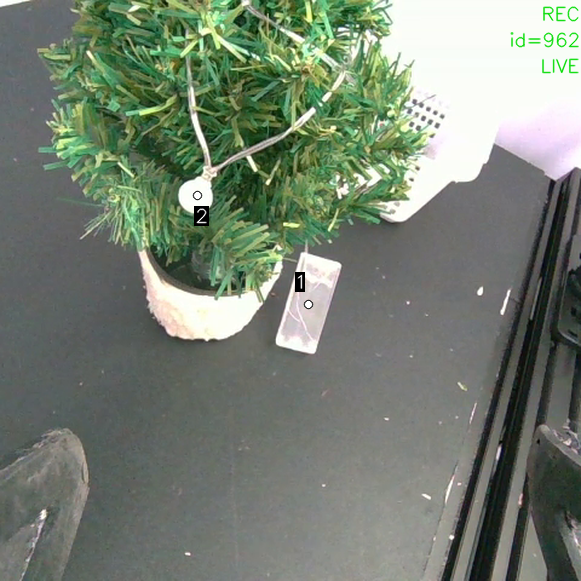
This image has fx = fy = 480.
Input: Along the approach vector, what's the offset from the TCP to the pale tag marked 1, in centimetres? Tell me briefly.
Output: Around 26.7 centimeters forward.
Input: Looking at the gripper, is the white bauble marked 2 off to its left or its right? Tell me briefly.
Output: Easy: left.
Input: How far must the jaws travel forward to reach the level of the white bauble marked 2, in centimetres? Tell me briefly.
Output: The white bauble marked 2 is 14.2 centimeters ahead.
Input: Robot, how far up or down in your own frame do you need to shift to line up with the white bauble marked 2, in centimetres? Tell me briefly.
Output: Moving 1.8 centimeters up aligns it.
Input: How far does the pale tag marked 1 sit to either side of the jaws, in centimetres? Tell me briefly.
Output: Roughly 0.3 centimeters left.
